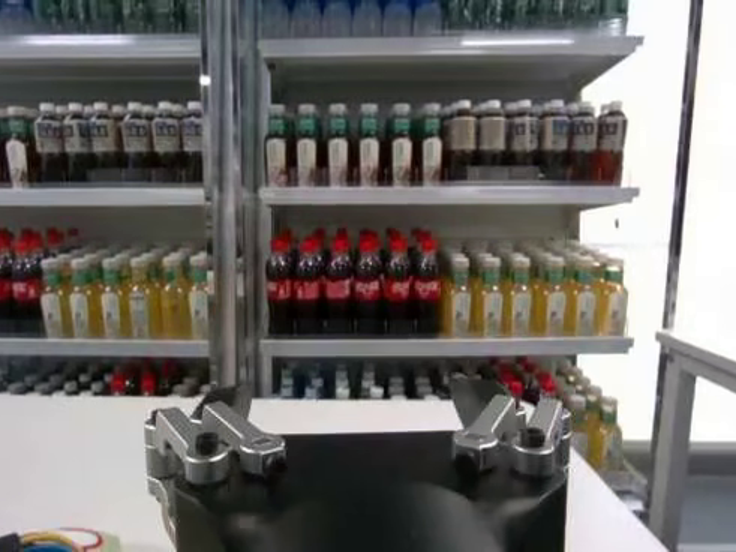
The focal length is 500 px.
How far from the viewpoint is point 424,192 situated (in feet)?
3.737

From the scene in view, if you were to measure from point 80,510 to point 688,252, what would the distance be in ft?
5.933

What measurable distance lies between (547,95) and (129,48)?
3.680ft

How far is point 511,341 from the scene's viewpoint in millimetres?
1152

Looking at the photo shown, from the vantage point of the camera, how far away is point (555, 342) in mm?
1159

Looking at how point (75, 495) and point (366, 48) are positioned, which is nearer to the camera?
point (75, 495)

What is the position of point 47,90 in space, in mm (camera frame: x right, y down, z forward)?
(-930, -536, 1387)

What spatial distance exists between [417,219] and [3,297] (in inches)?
42.83

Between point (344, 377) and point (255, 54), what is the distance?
79.3cm

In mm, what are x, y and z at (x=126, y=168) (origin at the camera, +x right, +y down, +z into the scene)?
(-580, -257, 1161)

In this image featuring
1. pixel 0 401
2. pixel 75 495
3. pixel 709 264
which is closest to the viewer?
pixel 75 495

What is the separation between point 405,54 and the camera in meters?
1.134

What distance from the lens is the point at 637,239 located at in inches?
61.85

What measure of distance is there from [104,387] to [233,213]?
1.975 ft

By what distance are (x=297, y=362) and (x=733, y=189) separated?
1476mm

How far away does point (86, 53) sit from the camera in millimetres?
1103

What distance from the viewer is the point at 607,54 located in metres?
1.162

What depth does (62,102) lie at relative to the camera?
1.405m

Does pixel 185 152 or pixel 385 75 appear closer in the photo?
pixel 185 152

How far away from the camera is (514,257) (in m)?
1.197

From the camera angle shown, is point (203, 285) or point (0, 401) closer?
point (0, 401)

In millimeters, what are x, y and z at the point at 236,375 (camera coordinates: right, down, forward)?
(-288, 216, 1064)

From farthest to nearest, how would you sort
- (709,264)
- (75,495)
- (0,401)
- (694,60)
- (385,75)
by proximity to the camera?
(709,264), (385,75), (694,60), (0,401), (75,495)
